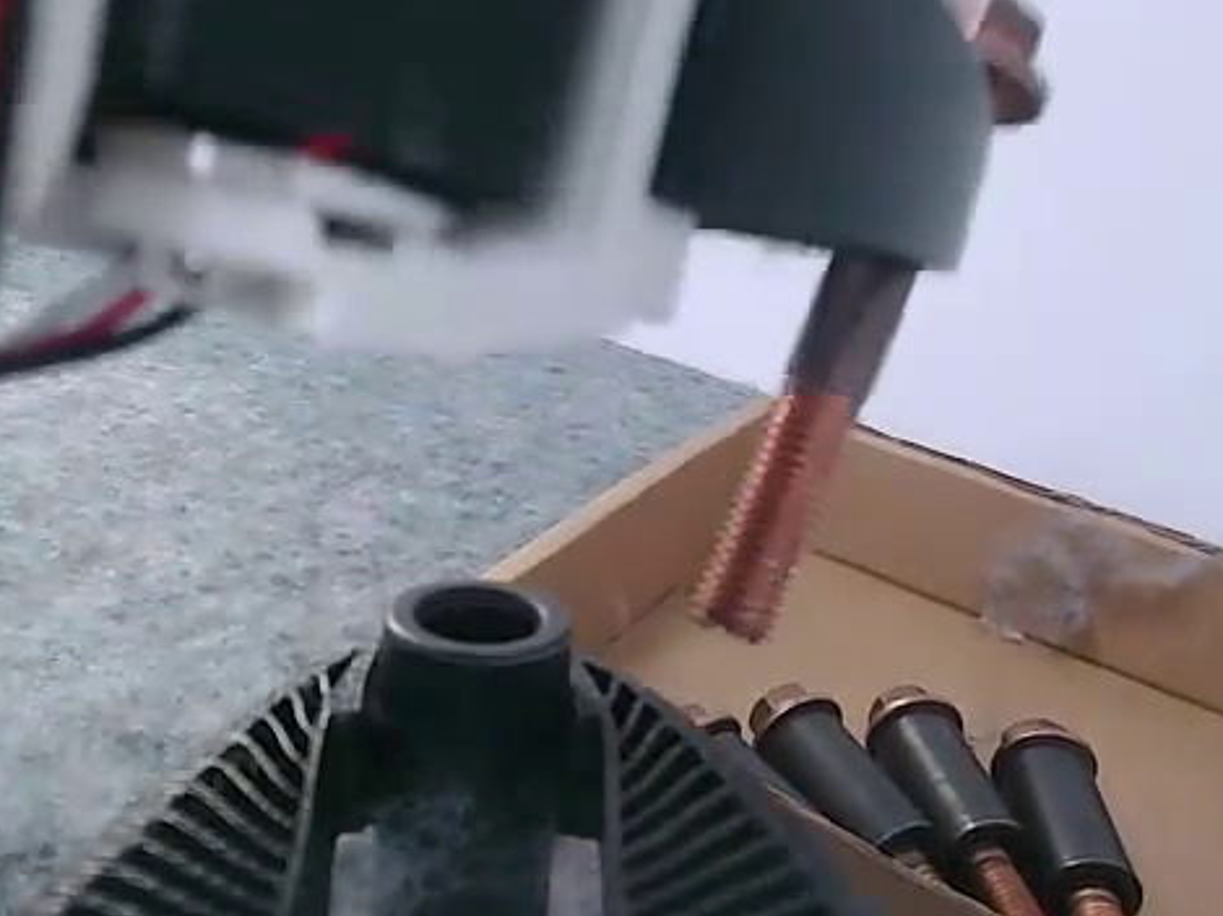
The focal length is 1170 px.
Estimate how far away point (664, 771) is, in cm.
10.1
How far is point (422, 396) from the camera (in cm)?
40.3
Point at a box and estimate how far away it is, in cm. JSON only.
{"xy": [966, 581], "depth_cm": 31.5}
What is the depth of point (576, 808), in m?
0.113
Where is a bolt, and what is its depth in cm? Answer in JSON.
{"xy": [914, 735], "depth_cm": 24.0}
